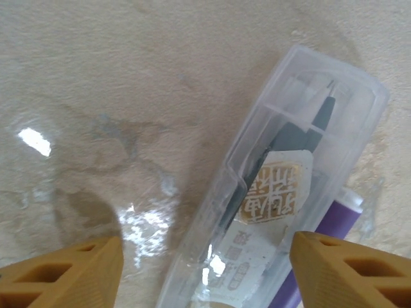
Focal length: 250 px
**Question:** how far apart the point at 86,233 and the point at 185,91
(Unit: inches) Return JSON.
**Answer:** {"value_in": 2.5}

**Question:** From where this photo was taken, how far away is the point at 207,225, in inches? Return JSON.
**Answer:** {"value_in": 3.9}

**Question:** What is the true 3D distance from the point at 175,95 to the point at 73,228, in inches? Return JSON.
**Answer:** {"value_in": 2.4}

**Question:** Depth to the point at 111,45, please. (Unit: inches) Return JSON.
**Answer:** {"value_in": 3.0}

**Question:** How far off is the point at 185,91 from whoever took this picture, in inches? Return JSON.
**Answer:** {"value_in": 3.3}

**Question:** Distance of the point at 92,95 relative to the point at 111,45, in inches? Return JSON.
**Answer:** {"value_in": 0.6}

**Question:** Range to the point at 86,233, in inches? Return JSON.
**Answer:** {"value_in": 3.7}

